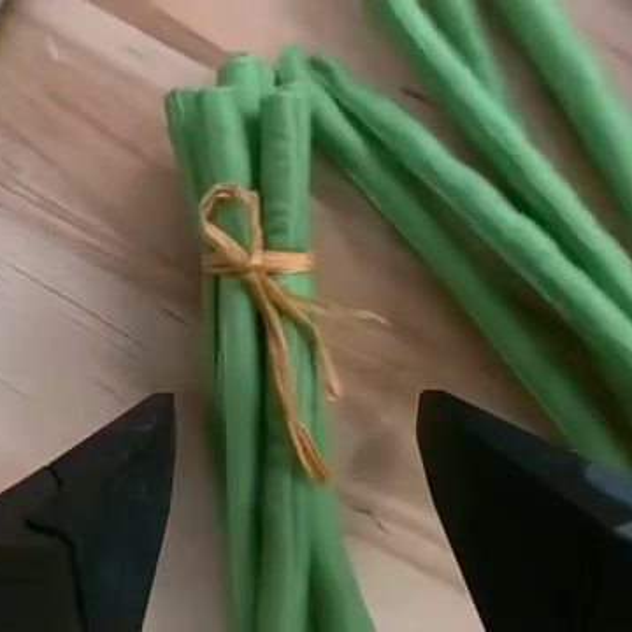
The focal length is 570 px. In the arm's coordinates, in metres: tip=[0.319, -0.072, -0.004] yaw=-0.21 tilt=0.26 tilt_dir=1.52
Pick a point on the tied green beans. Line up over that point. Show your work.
Tied green beans: pixel (267, 299)
Where the gripper would land: (307, 411)
Error right in the image ≈ -0.008 m
Error up in the image ≈ 0.023 m
Image right, in the arm's axes = (cos(yaw), sin(yaw)) = (cos(-0.21), sin(-0.21)) = (0.978, -0.208)
Image up, in the arm's axes = (-sin(yaw), cos(yaw)) = (0.208, 0.978)
Move = error right × image right + error up × image up = -0.008 × (0.978, -0.208) + 0.023 × (0.208, 0.978) = (-0.003, 0.024) m
Target = tip + move = (0.319, -0.072) + (-0.003, 0.024) = (0.316, -0.048) m
Length of the move = √((-0.003)² + 0.024²) = 0.024 m
Lined up before moving (within 0.02 m)? 0.024 ≥ 0.02, so no
